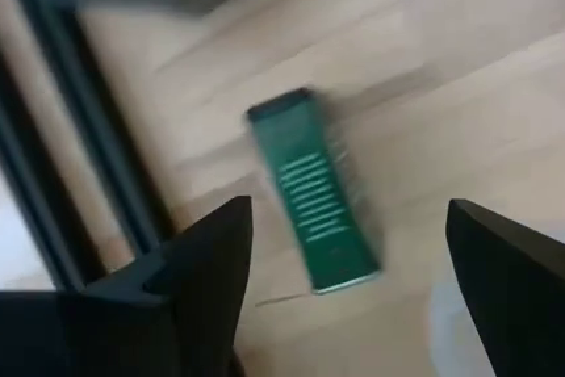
how much do we shift the wrist sideways to center the fingers on the green tin near 314,209
(in centimetres) Answer in JSON. Positive means right. Answer: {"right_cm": -0.5}
How far to go forward till I'm level with the green tin near 314,209? (in centimetres) Answer in JSON. Answer: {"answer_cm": 5.7}
